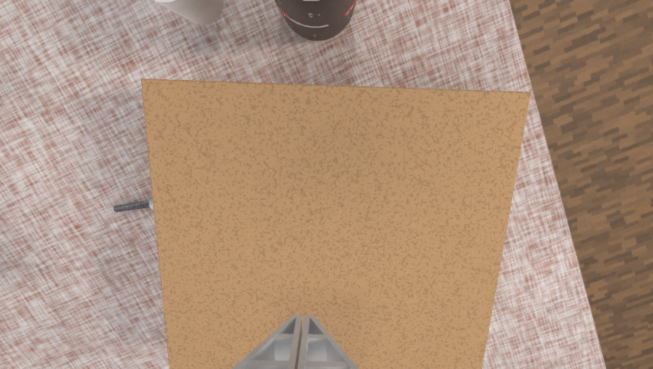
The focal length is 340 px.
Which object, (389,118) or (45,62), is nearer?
(389,118)

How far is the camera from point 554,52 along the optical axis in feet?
3.531

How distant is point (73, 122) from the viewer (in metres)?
0.269

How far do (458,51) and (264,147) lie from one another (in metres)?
0.165

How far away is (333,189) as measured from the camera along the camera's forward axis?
0.684ft

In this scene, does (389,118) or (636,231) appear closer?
(389,118)

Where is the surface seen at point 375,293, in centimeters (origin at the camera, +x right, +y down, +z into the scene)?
(3.2, 7.2, 22.6)

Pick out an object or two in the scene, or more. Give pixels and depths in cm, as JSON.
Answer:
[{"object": "bolt", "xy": [134, 206], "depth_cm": 27.8}, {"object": "box", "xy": [330, 216], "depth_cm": 21.3}]

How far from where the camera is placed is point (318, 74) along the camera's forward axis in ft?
0.851

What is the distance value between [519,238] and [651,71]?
1251mm

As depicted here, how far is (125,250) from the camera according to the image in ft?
0.972

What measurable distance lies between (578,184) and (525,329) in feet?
3.669

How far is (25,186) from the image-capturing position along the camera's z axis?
28.2 centimetres

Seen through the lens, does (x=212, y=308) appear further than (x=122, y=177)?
No

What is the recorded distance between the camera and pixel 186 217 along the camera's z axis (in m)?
0.213

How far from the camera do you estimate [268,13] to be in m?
0.249

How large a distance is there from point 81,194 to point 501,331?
39.0 centimetres

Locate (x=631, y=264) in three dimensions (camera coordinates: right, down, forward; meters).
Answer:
(1.126, 0.298, 1.259)
